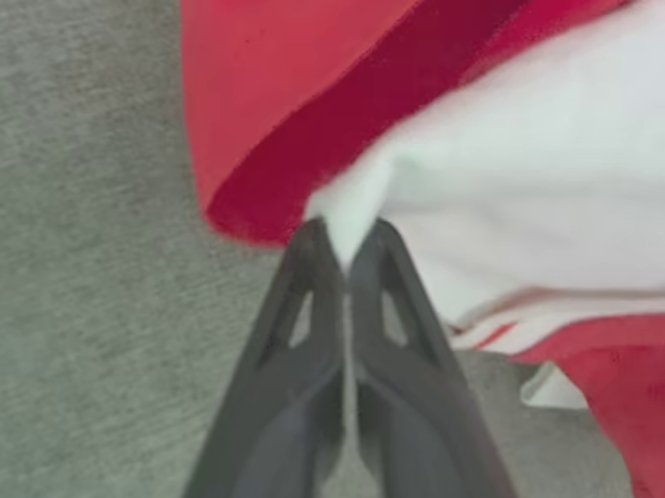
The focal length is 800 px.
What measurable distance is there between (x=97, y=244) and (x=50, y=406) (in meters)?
0.03

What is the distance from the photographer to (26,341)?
12.8 centimetres

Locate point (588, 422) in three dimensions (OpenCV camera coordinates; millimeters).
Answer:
(52, 35, 168)

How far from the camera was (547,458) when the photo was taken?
165 mm

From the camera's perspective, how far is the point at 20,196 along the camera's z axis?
0.411 feet

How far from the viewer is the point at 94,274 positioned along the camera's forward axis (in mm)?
130

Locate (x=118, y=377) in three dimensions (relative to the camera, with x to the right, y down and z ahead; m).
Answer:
(-0.034, 0.020, 0.133)

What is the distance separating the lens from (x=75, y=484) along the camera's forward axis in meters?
0.13

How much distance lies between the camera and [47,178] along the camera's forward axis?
0.414 feet

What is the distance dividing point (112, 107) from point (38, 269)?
0.091 feet

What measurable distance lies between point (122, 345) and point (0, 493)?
0.03 m

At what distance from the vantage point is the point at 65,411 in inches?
5.18

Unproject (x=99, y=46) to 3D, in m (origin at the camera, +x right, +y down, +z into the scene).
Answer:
(-0.038, -0.033, 0.127)

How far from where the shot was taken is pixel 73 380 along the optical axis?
131 mm

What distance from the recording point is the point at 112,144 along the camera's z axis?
0.13 m

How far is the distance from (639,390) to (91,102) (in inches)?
4.02
